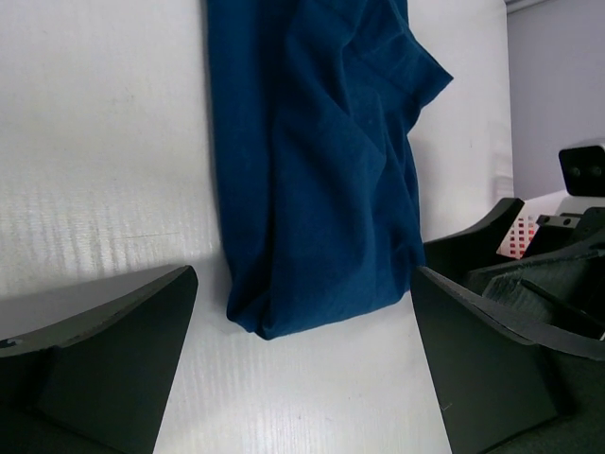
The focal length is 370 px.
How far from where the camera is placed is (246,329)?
6.41 inches

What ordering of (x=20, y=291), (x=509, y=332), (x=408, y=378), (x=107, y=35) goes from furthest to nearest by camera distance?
(x=408, y=378)
(x=107, y=35)
(x=20, y=291)
(x=509, y=332)

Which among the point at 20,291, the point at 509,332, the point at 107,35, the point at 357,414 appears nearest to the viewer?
the point at 509,332

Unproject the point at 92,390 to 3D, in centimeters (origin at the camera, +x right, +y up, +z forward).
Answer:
(-4.6, -3.4, 8.0)

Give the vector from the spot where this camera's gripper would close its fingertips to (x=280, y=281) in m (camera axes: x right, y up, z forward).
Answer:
(-0.009, -0.004, 0.010)

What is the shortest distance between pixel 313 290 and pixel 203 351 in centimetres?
5.3

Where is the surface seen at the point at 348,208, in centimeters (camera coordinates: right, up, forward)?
(2.1, 1.2, 17.9)

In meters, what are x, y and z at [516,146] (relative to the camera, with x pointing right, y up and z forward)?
(0.442, 0.181, 0.767)

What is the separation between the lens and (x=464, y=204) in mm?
455

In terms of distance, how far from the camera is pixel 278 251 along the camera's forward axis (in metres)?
0.162

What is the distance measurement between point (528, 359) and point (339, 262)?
10.8 centimetres

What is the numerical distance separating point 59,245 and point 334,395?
177 mm

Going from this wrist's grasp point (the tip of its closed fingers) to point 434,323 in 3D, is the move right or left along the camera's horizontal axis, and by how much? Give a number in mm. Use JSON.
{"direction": "right", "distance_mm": 45}

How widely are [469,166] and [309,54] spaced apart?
0.378 metres

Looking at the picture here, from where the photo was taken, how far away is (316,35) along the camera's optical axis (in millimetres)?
164

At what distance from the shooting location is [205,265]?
158 millimetres

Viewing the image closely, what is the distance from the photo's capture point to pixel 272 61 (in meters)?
0.175

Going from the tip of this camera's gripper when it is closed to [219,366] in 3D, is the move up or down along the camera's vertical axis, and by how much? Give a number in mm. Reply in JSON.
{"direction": "down", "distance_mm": 42}

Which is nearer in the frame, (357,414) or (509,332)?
(509,332)

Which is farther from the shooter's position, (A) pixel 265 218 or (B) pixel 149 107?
(A) pixel 265 218

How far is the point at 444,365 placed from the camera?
113 millimetres

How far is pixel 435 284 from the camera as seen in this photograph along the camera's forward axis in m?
0.122

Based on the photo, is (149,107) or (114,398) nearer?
(114,398)

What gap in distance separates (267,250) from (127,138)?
0.071 meters

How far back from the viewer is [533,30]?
73.9 centimetres

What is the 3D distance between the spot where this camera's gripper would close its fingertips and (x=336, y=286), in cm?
3.1

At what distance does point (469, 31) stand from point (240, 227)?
0.496 meters
